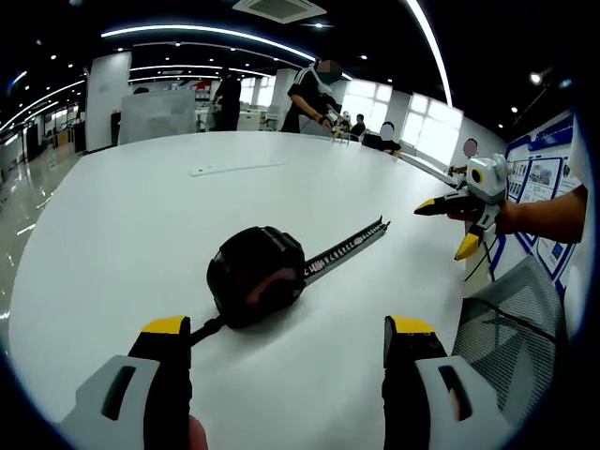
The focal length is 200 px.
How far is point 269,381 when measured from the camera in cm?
12.8

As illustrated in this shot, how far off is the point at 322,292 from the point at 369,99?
21.175 feet

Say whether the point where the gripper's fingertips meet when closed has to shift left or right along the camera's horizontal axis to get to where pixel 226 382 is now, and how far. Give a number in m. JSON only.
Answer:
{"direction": "left", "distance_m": 0.060}

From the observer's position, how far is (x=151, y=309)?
0.150 m

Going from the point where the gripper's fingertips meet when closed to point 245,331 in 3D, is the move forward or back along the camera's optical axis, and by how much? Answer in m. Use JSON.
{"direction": "forward", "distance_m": 0.048}

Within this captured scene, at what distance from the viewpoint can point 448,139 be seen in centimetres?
376.3

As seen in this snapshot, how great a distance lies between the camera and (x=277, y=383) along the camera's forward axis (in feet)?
0.418

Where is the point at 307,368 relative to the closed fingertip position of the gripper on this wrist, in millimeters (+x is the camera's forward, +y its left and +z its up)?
(28, -7, -66)

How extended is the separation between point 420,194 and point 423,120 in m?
5.335

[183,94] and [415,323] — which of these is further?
[183,94]

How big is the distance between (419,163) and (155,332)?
328.8cm

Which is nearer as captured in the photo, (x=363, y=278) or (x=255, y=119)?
(x=363, y=278)

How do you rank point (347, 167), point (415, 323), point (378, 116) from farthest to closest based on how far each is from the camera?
point (378, 116) → point (347, 167) → point (415, 323)

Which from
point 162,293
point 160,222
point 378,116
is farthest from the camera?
point 378,116

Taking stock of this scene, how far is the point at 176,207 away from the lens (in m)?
0.303

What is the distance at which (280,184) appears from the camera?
465 mm

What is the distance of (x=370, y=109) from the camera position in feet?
16.072

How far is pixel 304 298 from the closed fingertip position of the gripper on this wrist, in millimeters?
98

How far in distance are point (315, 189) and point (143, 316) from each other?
43.3 centimetres

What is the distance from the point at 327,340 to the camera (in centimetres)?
17.1

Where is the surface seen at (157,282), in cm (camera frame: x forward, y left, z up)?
(17.8, 15.6, -6.1)

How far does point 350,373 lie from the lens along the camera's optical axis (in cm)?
14.3

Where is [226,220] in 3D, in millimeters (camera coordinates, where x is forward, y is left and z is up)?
(302, 110, 12)

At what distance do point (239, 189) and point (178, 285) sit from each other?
258mm

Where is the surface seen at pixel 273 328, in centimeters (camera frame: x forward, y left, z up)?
(17.3, 2.2, -9.6)

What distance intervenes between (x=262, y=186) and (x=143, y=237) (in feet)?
0.914

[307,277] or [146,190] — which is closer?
[307,277]
